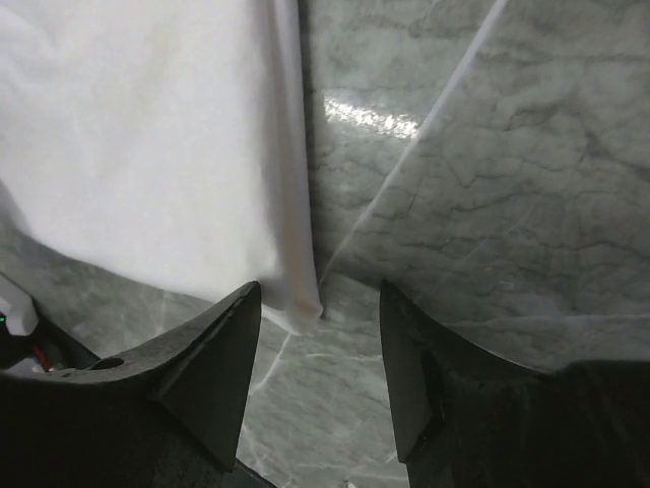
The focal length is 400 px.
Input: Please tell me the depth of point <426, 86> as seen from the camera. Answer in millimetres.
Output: 108
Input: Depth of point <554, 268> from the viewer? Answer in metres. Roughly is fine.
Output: 0.11
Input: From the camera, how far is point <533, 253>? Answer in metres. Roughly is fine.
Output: 0.11
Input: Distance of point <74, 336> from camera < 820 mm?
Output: yes
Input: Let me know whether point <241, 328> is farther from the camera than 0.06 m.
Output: yes
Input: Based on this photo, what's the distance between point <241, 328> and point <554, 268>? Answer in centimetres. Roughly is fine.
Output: 9
